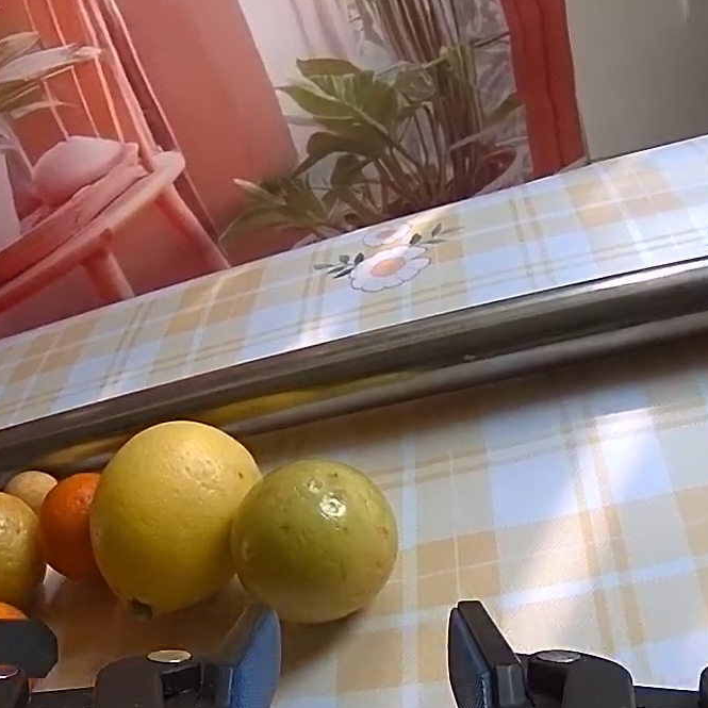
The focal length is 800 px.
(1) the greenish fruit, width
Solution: 1.9 in
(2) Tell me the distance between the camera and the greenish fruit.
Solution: 8.3 in
